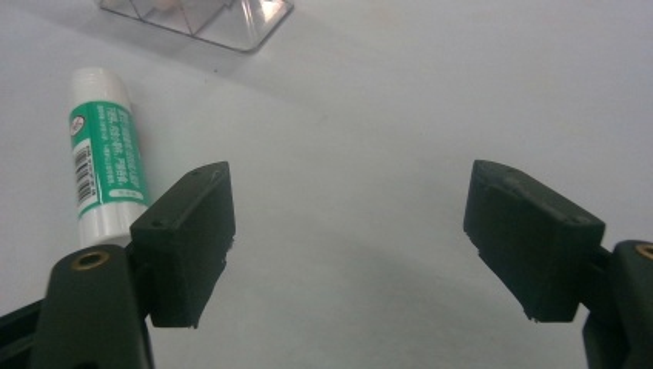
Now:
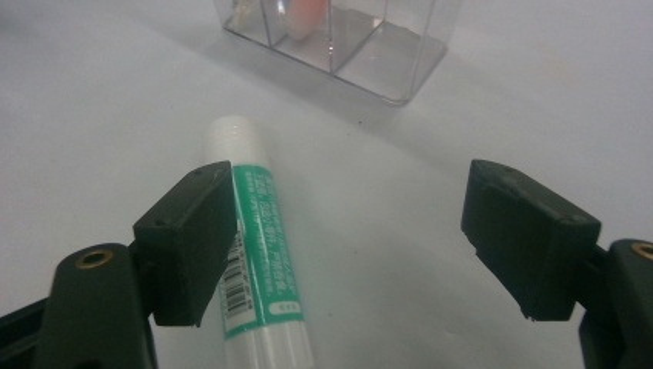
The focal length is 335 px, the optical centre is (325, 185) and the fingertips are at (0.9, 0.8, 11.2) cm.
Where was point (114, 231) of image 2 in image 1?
out of view
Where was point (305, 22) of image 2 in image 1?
out of view
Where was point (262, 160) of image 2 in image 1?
[119, 100]
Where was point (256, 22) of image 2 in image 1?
[124, 1]
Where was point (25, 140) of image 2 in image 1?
out of view
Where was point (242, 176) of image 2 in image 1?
[94, 109]
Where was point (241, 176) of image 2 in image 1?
[92, 109]
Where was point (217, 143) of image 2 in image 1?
[77, 88]
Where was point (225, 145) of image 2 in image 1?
[84, 88]
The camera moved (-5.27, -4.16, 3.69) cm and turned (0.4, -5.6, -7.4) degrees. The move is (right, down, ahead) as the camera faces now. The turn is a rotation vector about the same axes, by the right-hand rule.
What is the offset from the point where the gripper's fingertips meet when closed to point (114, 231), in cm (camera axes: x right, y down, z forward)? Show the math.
Same point in image 1: out of view, so can't triangulate
Depth ≈ 13.7 cm
Right of the camera = (x − centre x) × depth ÷ focal length = (114 − 325) × 13.7 ÷ 335 = -8.6 cm
Down from the camera = (y − centre y) × depth ÷ focal length = (231 − 185) × 13.7 ÷ 335 = 1.9 cm
Offset = (right, down, depth) − fingertips = (-8.6, 1.9, 13.7) − (0.9, 0.8, 11.2) = (-9.5, 1.1, 2.5) cm
Between the fingers? no
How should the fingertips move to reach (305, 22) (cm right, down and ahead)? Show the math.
Same point in image 1: out of view, so can't triangulate
Depth ≈ 16.8 cm
Right of the camera = (x − centre x) × depth ÷ focal length = (305 − 325) × 16.8 ÷ 335 = -1.0 cm
Down from the camera = (y − centre y) × depth ÷ focal length = (22 − 185) × 16.8 ÷ 335 = -8.2 cm
Offset = (right, down, depth) − fingertips = (-1.0, -8.2, 16.8) − (0.9, 0.8, 11.2) = (-1.9, -9.0, 5.6) cm
Between the fingers? no
